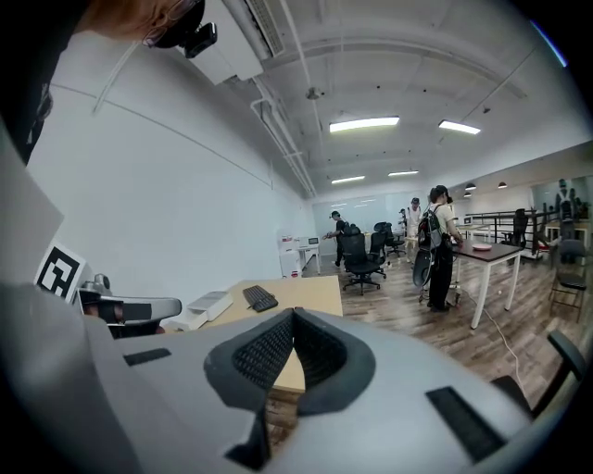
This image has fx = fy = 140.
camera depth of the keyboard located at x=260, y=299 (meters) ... 0.86
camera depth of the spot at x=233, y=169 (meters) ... 1.46
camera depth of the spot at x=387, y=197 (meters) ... 4.44
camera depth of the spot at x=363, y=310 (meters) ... 1.67
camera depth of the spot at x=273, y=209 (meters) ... 2.48
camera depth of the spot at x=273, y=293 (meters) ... 0.99
